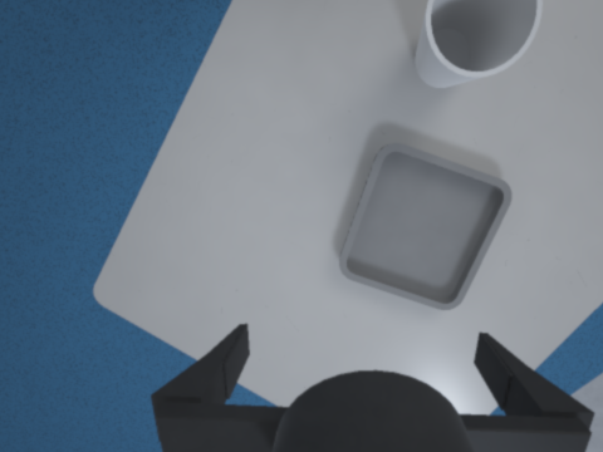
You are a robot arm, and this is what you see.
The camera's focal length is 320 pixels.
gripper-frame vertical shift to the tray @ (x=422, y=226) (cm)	1 up
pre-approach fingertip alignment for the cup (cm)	9 right / 17 up
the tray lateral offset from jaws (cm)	7 right
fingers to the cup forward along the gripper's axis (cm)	15
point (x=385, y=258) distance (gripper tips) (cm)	18
